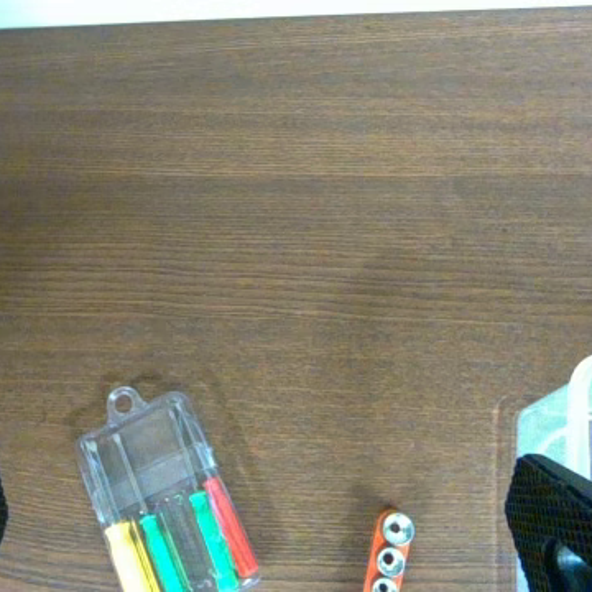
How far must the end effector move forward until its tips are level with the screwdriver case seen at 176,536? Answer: 5.4in
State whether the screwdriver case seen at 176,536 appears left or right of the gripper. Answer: left
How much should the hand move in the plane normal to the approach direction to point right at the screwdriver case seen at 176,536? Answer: left 1.8in, then down 7.0in
